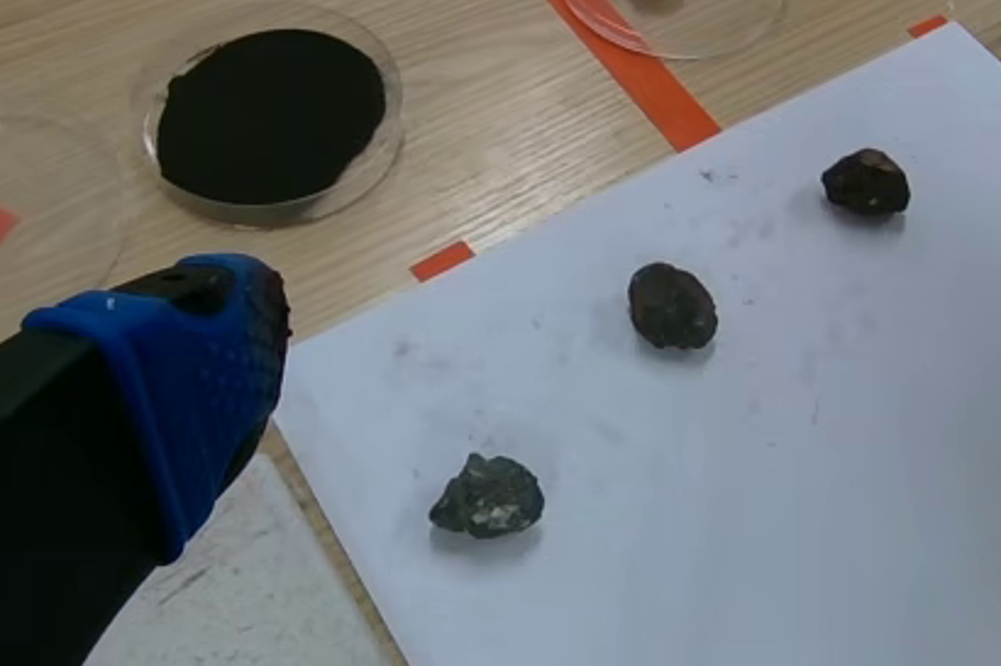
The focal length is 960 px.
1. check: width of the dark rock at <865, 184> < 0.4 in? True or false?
false
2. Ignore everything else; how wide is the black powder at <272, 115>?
roughly 2.9 in
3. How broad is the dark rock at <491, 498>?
roughly 1.0 in
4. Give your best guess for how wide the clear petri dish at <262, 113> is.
roughly 3.4 in
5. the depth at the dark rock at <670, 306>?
roughly 11.2 in
